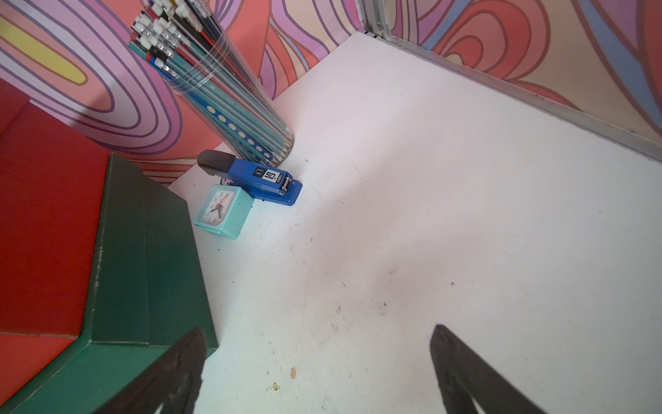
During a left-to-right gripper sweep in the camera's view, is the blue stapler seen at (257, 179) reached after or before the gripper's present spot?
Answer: Before
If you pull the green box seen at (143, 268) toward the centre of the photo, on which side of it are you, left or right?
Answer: Right
